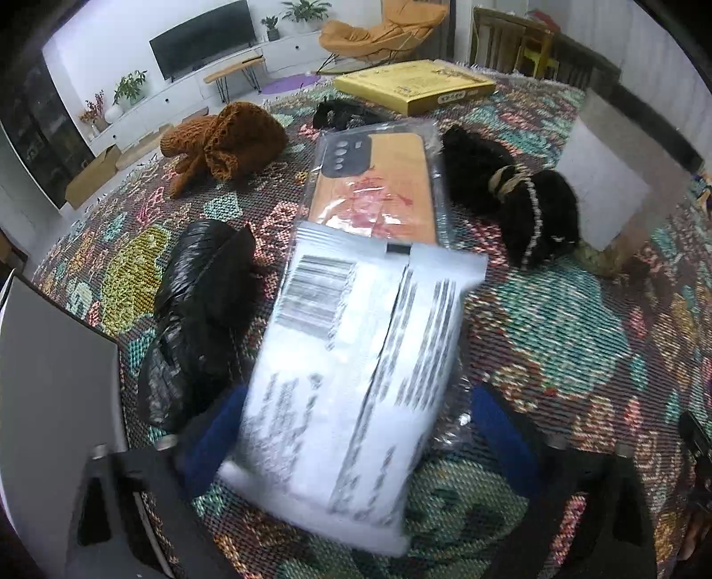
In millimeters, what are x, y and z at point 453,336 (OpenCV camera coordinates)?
(32, 10, 88)

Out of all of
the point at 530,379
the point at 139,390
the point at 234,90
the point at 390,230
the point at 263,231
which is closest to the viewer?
the point at 139,390

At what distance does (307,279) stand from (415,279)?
0.131 feet

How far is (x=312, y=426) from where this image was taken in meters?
0.084

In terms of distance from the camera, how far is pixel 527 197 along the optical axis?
0.112 m

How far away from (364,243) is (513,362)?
87mm

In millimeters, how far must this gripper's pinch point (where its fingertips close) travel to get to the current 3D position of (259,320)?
57

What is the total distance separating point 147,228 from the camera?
178mm

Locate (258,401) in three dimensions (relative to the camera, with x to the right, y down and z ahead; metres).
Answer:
(-0.036, 0.034, 0.089)

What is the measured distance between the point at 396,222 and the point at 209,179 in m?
0.175

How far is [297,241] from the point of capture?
109mm

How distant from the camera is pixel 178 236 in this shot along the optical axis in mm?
167

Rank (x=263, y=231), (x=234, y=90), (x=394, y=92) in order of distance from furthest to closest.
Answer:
(x=234, y=90) > (x=394, y=92) > (x=263, y=231)

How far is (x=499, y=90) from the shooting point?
26.4cm

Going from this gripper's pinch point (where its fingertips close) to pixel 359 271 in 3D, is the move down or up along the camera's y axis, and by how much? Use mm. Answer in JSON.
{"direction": "up", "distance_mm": 48}

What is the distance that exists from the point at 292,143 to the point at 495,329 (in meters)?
0.217

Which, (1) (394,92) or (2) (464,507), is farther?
(1) (394,92)

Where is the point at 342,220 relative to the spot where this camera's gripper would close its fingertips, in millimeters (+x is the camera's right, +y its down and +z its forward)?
(-9, -80, 9)

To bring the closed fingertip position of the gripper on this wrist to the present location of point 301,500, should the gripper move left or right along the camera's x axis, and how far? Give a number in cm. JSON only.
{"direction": "left", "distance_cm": 2.0}

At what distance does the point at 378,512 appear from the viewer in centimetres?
7.3

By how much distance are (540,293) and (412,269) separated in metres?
0.085

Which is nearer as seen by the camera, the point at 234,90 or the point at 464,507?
the point at 464,507

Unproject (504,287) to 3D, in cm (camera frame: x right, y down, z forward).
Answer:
(7.6, -1.0, 13.0)

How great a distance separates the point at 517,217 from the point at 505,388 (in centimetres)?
8.4

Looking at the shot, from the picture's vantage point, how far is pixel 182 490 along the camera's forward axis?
1.91 inches

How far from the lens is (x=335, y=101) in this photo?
7.27 inches
